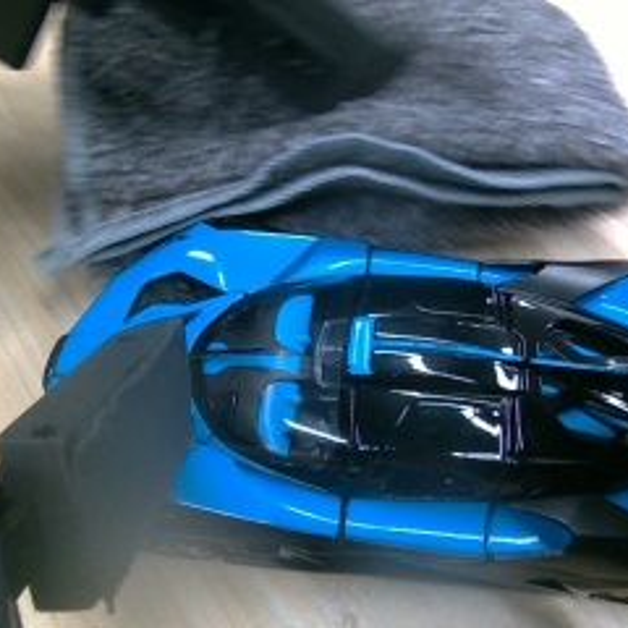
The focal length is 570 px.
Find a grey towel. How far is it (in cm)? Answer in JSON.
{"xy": [495, 137], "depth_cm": 13.1}
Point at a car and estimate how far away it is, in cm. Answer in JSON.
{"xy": [414, 380], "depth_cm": 9.7}
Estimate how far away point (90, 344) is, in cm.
10.1
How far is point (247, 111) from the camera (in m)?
0.129
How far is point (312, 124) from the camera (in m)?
0.130
